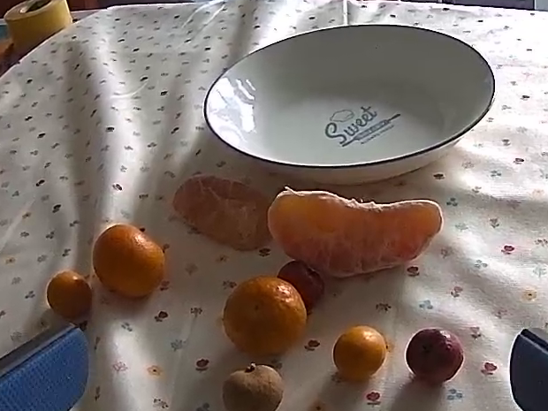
In 'from the camera, the small yellowish round fruit at 362,348 is on the ___ of the brown fruit at 254,389', which option is correct, right or left?
right
If the small yellowish round fruit at 362,348 were nudged away from the picture's centre line, which way would it travel, left or right?
right
After rotating the picture a whole turn, is the peeled orange citrus segment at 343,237 on the left or right of the brown fruit at 254,389?
right
Would the right arm have the shorter reach to the white bowl at 362,102, if arms stood at the photo's left and right edges?
yes
After mirroring the image left-to-right, which would appear higher, the small yellowish round fruit at 362,348 or the peeled orange citrus segment?
the peeled orange citrus segment
